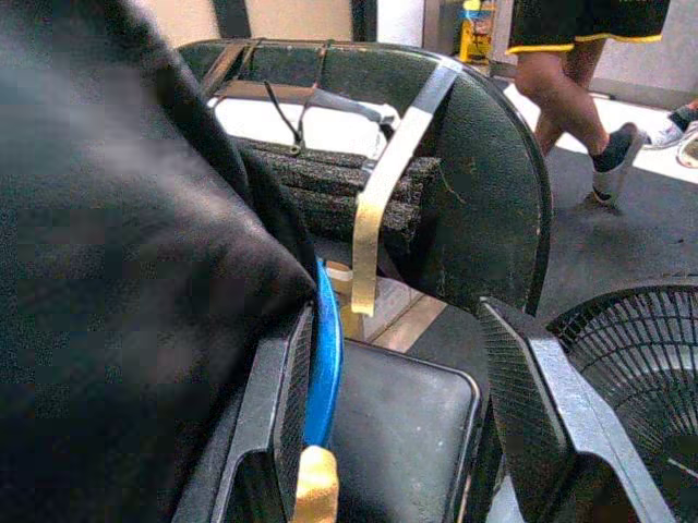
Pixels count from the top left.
the depth at the black chair at (481, 207)? Report lengths in inches.
12.7 inches.

How far away does the spot at (122, 281) sit from the point where this was shot? Report lengths in inches.
2.6 inches.

Camera-to-spot at (387, 190) range? Report lengths in inches.
10.6 inches.

For this image, determine the depth of the spot at (444, 252). Report lengths in inches.
13.7 inches.

Quick one: the spot at (285, 409) or the spot at (671, 356), which is farther out from the camera?
The spot at (671, 356).

Which has the larger depth value, the spot at (640, 290) or the spot at (627, 154)?
The spot at (627, 154).

Give an estimate of the distance between the black chair at (481, 207) and the spot at (671, 356). Report lengths in inches.
7.9 inches.

